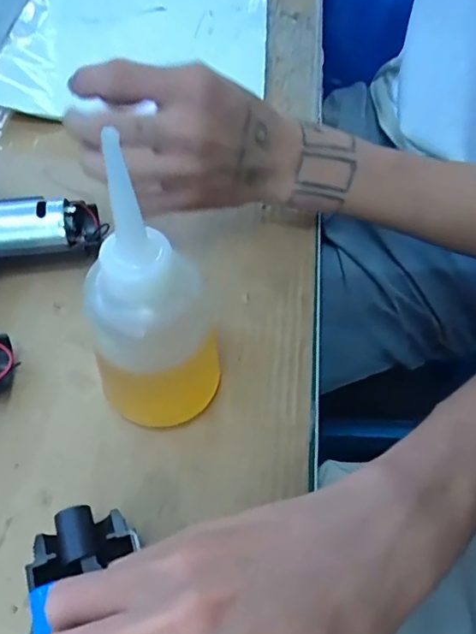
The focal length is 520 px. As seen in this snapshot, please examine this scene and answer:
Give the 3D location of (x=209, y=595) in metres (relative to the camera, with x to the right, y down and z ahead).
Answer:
(-0.009, 0.089, 0.162)

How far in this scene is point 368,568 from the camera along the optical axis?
179 mm

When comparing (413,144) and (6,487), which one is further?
(413,144)

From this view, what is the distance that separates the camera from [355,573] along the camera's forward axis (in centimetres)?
17.7

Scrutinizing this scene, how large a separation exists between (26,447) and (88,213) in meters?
0.16

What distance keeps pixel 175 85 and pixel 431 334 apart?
0.39 meters

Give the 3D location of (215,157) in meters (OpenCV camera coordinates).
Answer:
(-0.013, -0.090, 0.293)

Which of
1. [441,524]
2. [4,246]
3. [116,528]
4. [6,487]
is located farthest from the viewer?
[4,246]

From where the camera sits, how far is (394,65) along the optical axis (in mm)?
599

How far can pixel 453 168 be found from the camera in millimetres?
338

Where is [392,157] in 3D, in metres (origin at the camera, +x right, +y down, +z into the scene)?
(0.097, -0.100, 0.331)

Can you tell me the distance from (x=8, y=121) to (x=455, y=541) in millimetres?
421

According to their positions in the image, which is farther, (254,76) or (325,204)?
(254,76)

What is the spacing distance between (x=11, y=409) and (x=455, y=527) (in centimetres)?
23.6

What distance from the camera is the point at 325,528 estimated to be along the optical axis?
0.19m

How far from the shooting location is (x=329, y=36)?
2.168 ft

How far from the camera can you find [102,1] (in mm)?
503

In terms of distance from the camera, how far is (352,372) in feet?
1.87

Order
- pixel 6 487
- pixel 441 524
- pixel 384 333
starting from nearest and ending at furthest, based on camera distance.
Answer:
pixel 441 524, pixel 6 487, pixel 384 333

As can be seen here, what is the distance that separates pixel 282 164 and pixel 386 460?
19.3cm

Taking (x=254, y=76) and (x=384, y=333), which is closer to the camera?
(x=254, y=76)

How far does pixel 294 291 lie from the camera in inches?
13.46

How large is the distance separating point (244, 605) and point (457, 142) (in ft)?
1.43
